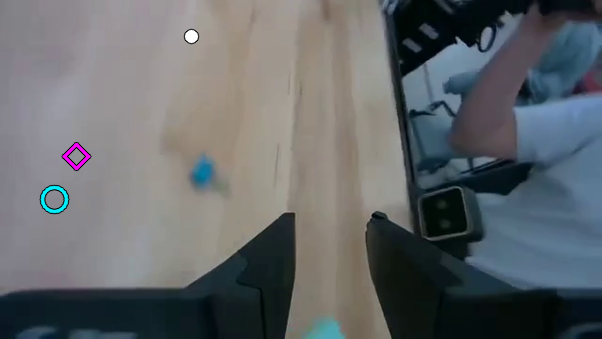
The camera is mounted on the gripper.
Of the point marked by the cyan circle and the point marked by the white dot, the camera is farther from the point marked by the white dot.
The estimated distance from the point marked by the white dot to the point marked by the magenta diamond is 12 cm.
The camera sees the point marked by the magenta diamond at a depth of 16 cm.
